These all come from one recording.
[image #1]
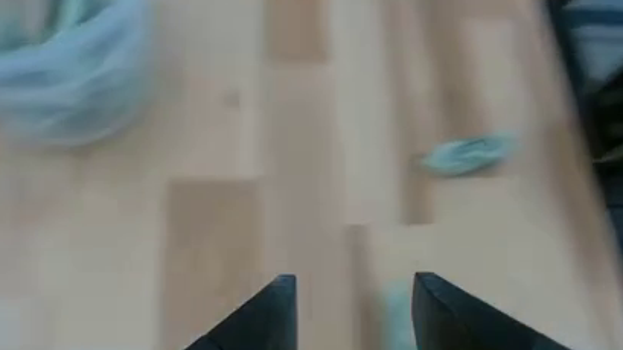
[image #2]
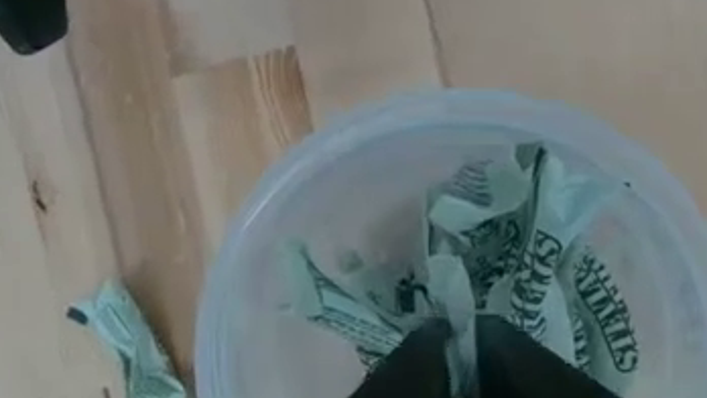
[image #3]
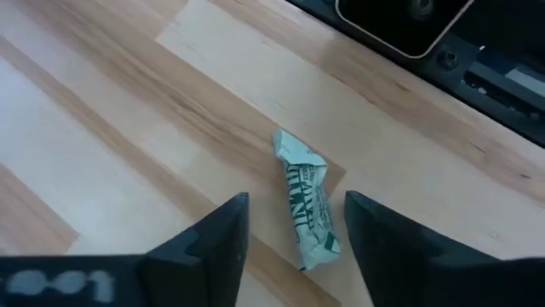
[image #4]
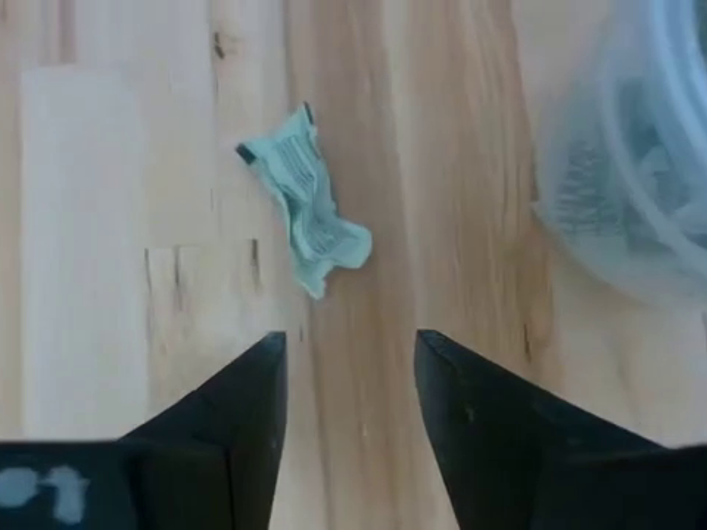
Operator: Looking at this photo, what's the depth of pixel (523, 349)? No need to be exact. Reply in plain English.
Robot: The depth is 15 centimeters.
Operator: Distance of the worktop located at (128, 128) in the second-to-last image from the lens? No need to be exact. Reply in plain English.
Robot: About 12 centimeters.
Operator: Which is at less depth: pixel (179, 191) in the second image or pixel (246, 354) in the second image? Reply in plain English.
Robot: Looks like pixel (246, 354) in the second image.
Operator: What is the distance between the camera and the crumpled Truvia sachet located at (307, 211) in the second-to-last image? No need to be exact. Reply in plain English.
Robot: The depth is 10 centimeters.
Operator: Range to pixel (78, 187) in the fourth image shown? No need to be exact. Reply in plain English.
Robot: I'd estimate 16 centimeters.
